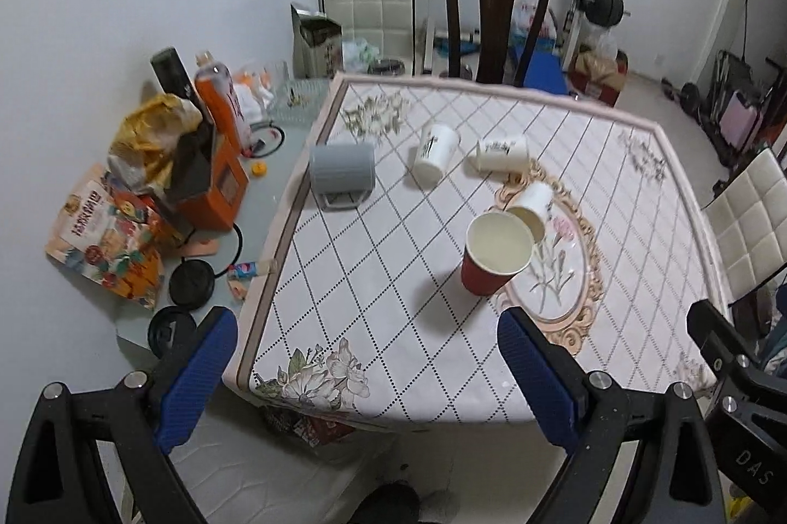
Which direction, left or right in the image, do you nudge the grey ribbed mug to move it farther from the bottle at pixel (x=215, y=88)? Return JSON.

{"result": "right"}

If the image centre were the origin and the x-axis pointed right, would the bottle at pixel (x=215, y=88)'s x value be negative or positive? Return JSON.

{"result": "negative"}

